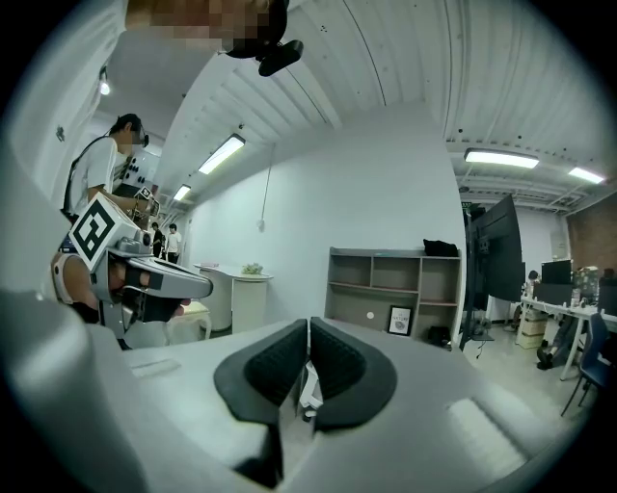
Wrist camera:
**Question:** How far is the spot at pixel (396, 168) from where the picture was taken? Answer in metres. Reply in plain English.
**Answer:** In camera coordinates, the spot at pixel (396, 168) has a depth of 0.977 m.

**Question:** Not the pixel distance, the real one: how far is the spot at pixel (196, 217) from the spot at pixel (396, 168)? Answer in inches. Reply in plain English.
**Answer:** As the crow flies, the spot at pixel (196, 217) to the spot at pixel (396, 168) is 172.0 in.

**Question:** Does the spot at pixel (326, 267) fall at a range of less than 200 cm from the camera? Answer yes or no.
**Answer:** Yes.

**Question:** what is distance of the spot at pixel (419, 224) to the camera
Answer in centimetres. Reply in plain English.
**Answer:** The spot at pixel (419, 224) sits 85.9 cm from the camera.

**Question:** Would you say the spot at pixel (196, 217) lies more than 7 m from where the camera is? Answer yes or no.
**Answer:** No.

